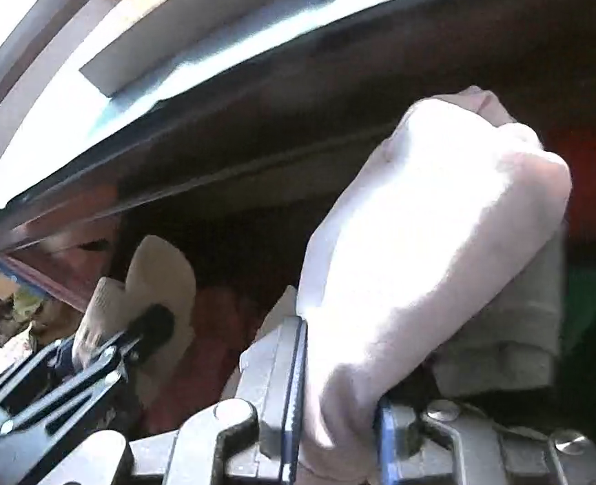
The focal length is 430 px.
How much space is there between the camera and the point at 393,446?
70 mm

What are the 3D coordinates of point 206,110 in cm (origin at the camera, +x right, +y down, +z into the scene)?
(-3.5, -4.9, 15.1)

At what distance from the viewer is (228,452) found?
0.214 feet

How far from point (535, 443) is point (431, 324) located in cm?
3.2

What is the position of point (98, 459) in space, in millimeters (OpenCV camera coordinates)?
(-35, 38, 61)

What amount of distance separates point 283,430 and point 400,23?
105 mm

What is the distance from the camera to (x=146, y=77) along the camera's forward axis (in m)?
0.201

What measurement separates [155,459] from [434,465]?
0.048m

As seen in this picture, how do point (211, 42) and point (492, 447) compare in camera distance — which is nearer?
point (492, 447)

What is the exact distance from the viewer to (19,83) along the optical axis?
1312 millimetres

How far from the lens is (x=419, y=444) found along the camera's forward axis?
0.071m

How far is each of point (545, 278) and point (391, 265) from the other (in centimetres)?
3.6

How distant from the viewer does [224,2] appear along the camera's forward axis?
6.50 inches

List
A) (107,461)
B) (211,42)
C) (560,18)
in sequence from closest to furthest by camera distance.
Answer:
1. (107,461)
2. (560,18)
3. (211,42)

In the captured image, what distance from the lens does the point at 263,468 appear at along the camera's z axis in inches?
2.41

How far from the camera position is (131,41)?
19.2cm

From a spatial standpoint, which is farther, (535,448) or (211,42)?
(211,42)

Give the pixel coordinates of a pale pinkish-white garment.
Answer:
[423, 241]
